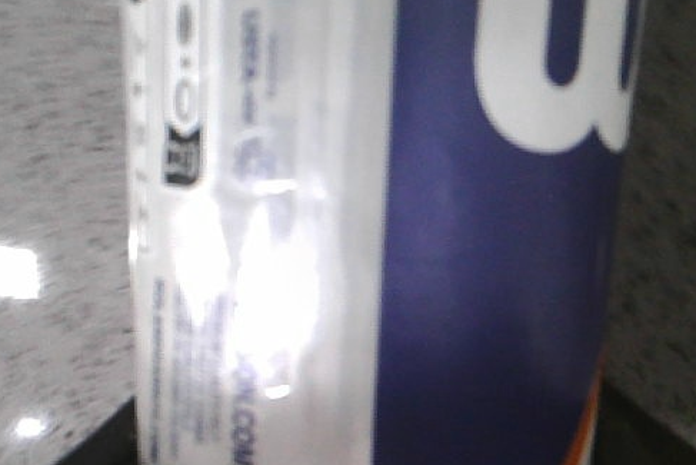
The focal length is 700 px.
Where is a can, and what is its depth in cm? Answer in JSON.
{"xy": [373, 263], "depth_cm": 7.6}
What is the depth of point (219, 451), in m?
0.081
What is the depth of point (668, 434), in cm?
8.9
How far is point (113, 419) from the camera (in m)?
0.099
